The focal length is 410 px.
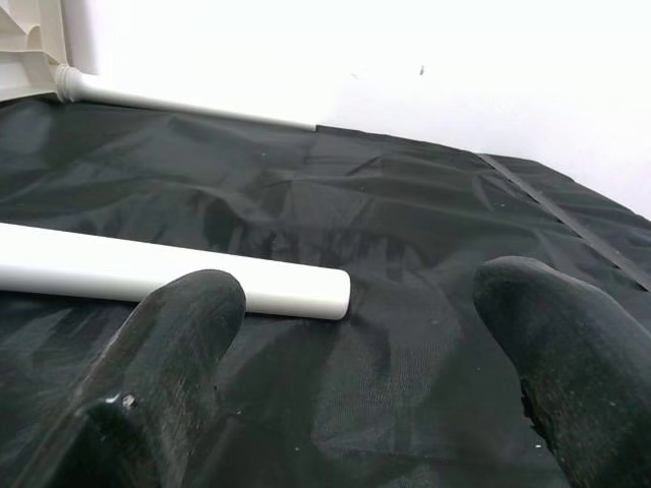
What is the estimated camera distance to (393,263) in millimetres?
283

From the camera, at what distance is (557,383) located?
0.233 feet

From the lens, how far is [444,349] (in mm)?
215

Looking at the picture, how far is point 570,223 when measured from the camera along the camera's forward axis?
1.266 ft

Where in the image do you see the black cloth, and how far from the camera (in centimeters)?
(408,234), 32.1 centimeters

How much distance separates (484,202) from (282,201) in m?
0.203

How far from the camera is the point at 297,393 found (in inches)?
7.02

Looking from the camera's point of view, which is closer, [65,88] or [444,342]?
[444,342]

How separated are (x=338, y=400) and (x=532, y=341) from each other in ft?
0.385

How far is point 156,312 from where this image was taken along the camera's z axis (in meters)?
0.071

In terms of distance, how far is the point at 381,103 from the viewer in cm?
64.0

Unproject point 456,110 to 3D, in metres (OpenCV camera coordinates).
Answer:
(0.205, -0.197, 0.638)

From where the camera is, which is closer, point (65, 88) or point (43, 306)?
point (43, 306)

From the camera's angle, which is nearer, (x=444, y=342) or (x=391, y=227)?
(x=444, y=342)

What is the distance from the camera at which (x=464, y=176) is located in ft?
1.574

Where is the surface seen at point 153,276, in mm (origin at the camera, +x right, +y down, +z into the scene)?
(-77, 18, 186)

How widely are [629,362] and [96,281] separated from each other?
19.0 centimetres
